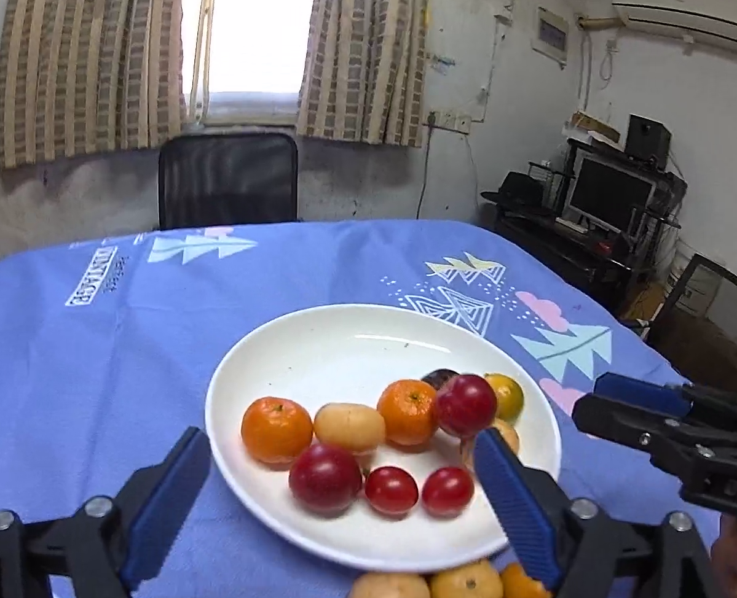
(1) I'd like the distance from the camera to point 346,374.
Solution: about 0.316 m
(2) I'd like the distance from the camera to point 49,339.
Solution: about 0.279 m
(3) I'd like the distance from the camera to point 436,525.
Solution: about 0.196 m
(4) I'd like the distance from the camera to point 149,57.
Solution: about 0.814 m
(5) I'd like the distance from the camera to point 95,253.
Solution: about 0.457 m
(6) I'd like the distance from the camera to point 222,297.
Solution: about 0.404 m
